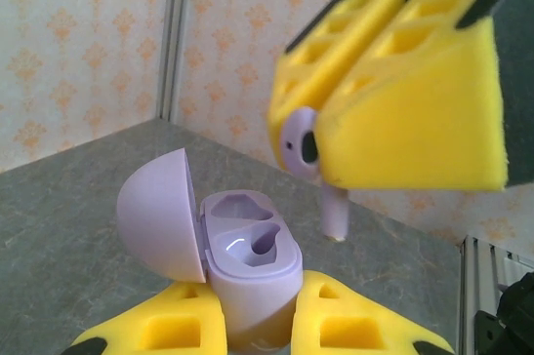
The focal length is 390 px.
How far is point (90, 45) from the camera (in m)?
0.715
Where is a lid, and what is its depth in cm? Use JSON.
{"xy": [158, 226], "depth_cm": 8.0}
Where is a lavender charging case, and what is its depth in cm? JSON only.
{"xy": [236, 246], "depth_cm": 9.1}
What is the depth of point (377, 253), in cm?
62.6
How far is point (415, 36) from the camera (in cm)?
8.2
